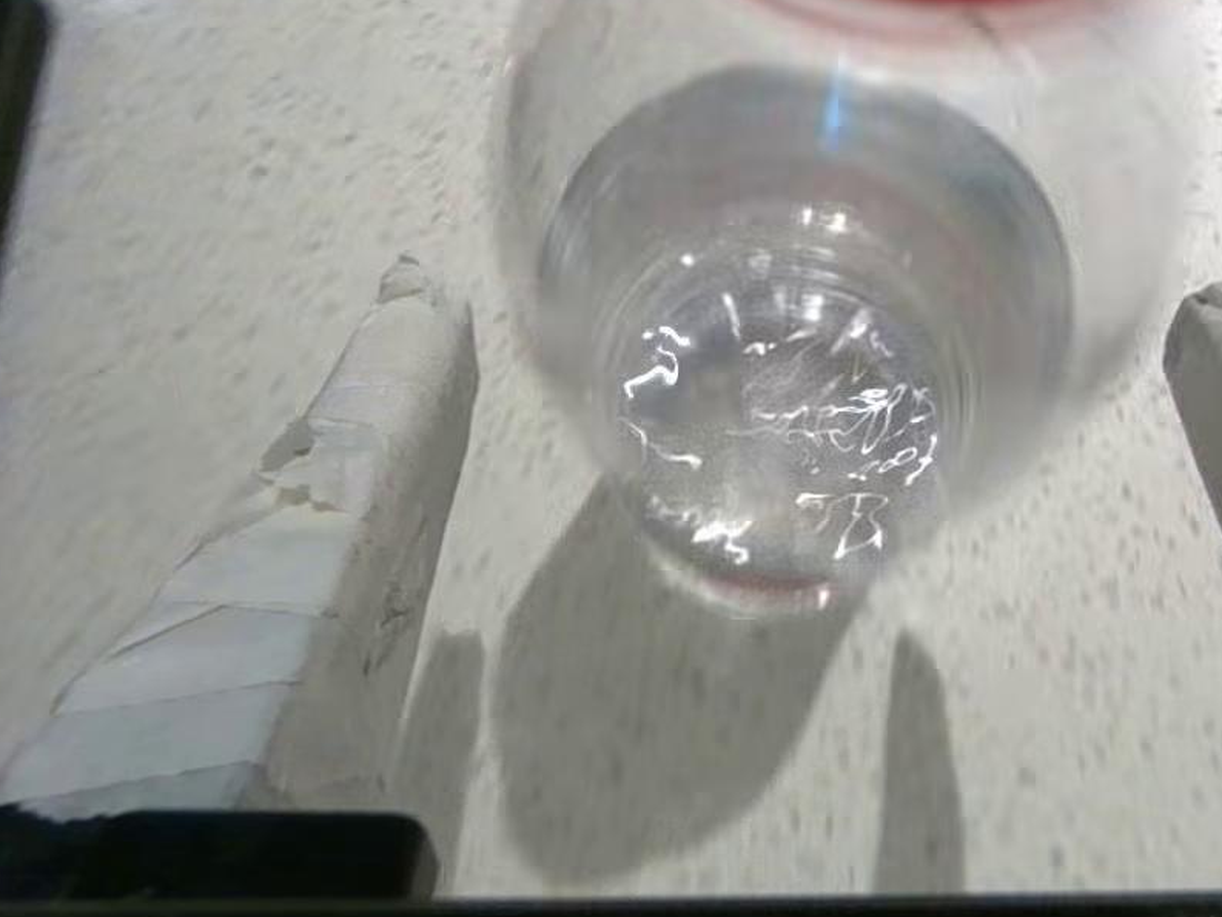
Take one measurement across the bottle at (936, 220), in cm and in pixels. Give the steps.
Physical size: about 16.0 cm
Endpoints: (496, 220), (1176, 220)
Size in pixels = 1176 - 496 = 680 px
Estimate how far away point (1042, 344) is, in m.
0.218
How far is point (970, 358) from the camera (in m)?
0.210
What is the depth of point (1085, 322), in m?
0.223
